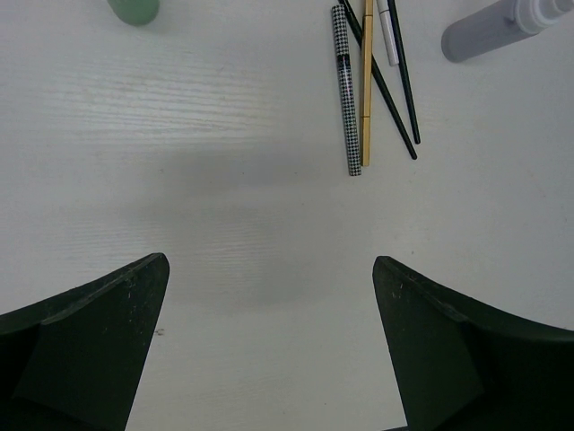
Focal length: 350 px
The correct sideways move for the gripper to line up with the tan stick located at (367, 81) is to the right.
Direction to move the gripper sideways, away from the checkered pencil located at (346, 90): left.
In this photo, the way the tan stick located at (367, 81) must go, left or right, to reach the grey-purple bottle located at (498, 27) is right.
